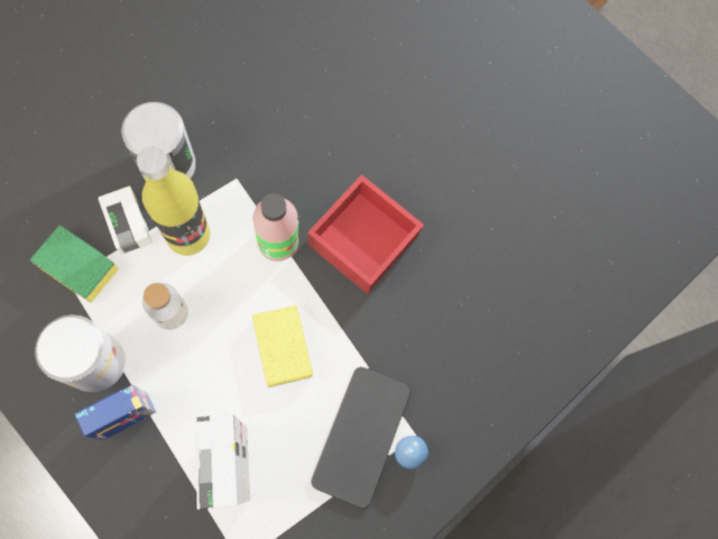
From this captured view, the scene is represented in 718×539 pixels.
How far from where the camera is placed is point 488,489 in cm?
166.6

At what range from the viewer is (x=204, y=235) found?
903mm

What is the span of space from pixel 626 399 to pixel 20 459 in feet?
4.36

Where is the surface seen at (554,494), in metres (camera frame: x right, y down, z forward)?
(0.340, 0.392, 1.243)

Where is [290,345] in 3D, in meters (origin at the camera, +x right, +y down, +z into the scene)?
(-0.086, 0.094, 0.878)

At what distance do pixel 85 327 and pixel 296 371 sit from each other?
0.25m

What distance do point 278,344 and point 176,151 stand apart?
0.27 meters

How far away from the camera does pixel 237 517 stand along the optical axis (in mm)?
842

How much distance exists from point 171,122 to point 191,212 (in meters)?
0.13

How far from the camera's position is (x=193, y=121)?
3.229 feet

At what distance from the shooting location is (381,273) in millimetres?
903

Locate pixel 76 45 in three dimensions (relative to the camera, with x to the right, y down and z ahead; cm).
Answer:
(-40.4, -32.0, 100.5)

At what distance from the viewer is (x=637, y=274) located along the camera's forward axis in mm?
968

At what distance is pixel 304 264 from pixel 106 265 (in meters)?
0.25

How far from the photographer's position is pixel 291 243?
885mm

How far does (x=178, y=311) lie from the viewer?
0.85 meters

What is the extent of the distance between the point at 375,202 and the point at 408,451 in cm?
32.8

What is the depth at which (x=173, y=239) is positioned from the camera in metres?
0.87
